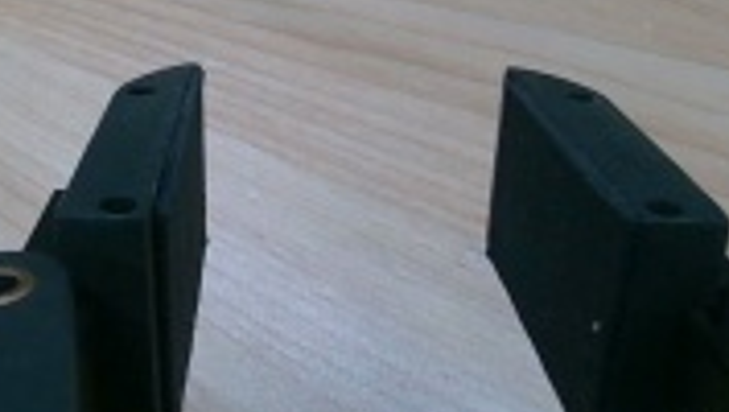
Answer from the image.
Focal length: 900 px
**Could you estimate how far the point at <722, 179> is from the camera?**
7.0 inches

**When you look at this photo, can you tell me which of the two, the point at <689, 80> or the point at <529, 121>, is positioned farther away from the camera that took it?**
the point at <689, 80>

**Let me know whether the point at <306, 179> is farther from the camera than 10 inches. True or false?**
false

